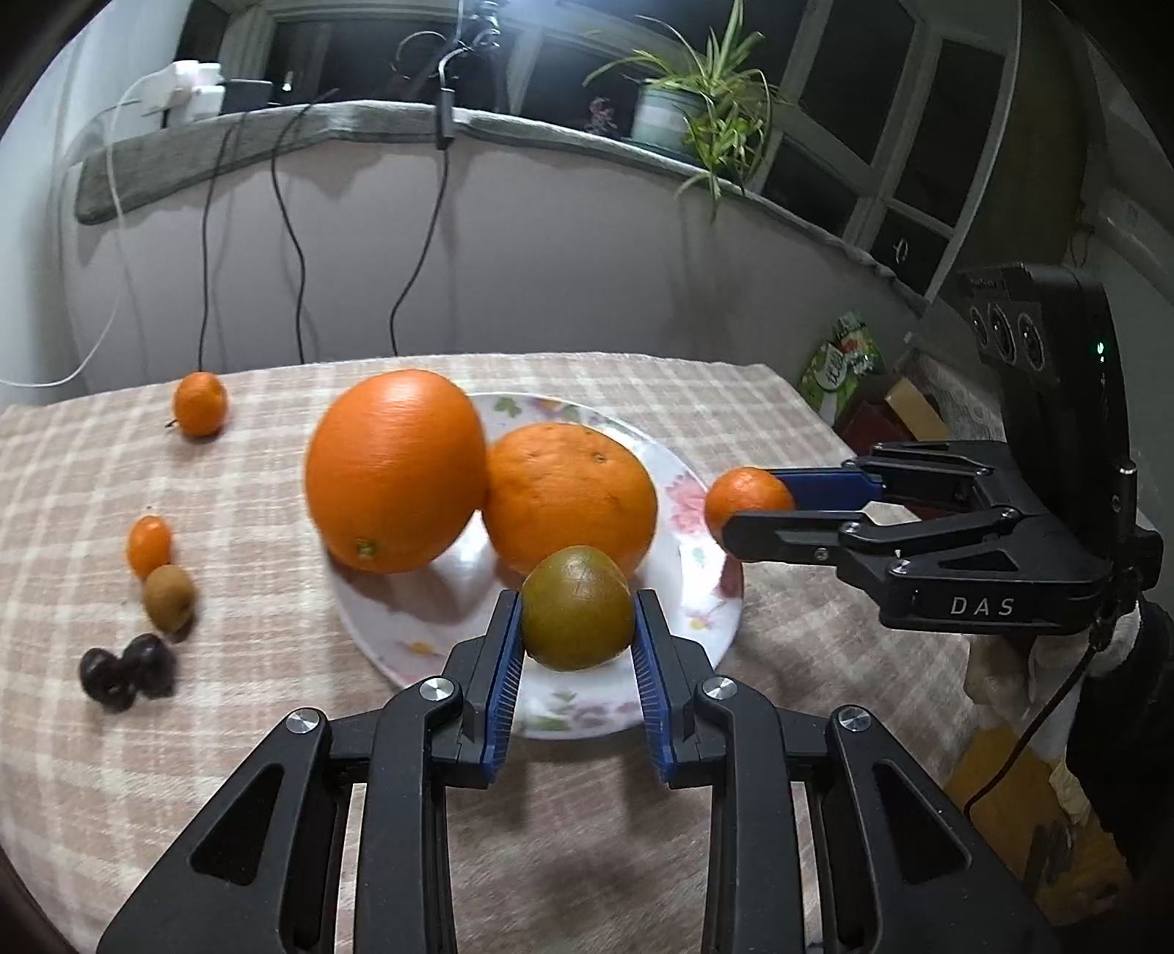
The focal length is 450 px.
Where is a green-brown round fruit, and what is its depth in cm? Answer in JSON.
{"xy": [577, 607], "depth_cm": 10.4}
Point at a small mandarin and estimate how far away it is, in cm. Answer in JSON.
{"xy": [745, 500], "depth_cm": 16.2}
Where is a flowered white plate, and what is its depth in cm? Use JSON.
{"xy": [690, 514], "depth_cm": 21.7}
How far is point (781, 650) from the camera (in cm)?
19.8
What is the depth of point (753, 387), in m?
0.431
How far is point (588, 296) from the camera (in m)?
0.534
